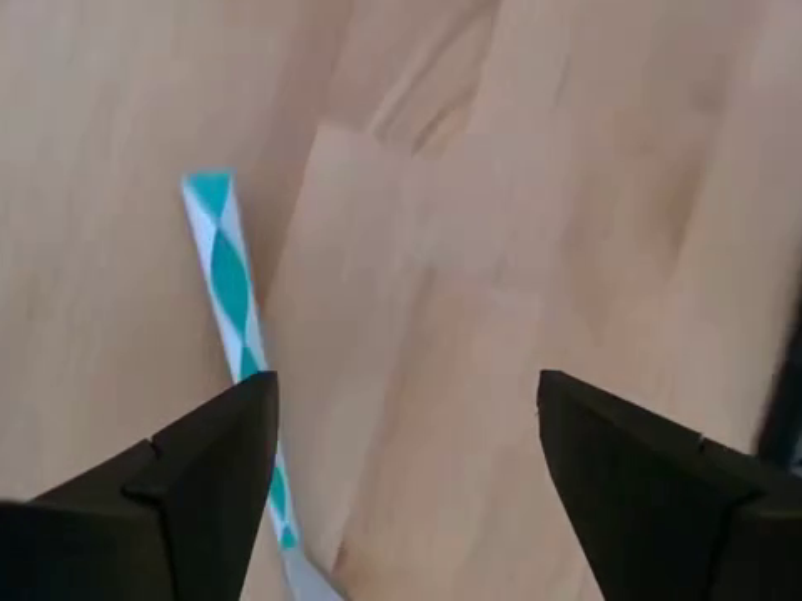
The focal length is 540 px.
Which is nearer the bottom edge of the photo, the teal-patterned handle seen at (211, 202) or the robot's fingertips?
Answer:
The robot's fingertips are closer to the bottom edge than the teal-patterned handle seen at (211, 202).
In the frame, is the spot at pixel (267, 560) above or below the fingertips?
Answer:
In the frame, the spot at pixel (267, 560) is below the fingertips.
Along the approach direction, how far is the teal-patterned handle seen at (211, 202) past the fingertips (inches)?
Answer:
To be level with the teal-patterned handle seen at (211, 202), the gripper must still advance 2.4 in.
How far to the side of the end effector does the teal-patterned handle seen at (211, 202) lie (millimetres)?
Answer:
The lateral shift required before the jaws line up with the teal-patterned handle seen at (211, 202) is 54 mm left.
